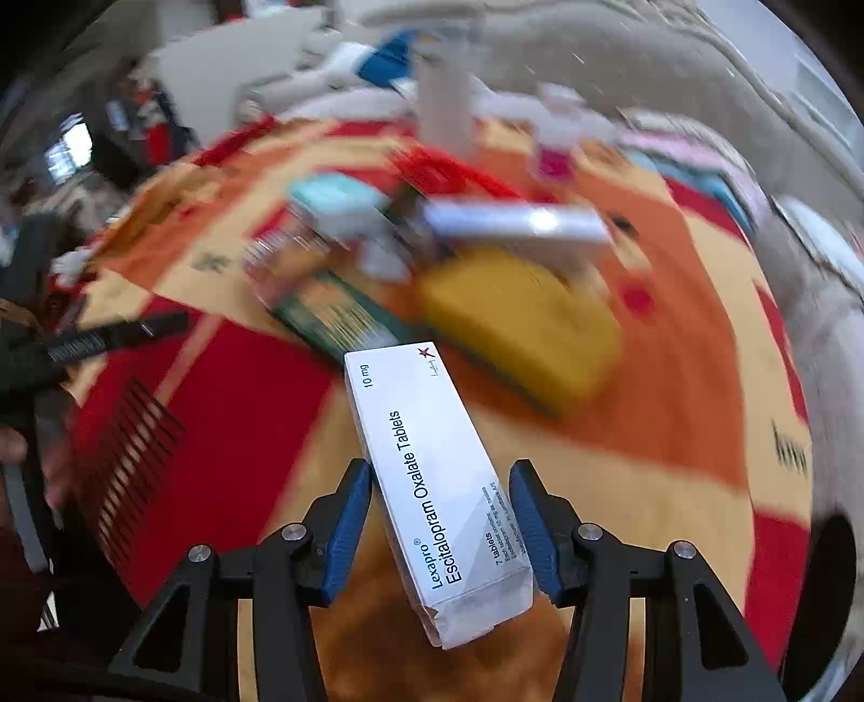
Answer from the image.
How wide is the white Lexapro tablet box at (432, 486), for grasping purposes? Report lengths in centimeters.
4.2 centimeters
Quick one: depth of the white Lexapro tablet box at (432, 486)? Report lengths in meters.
0.111 meters
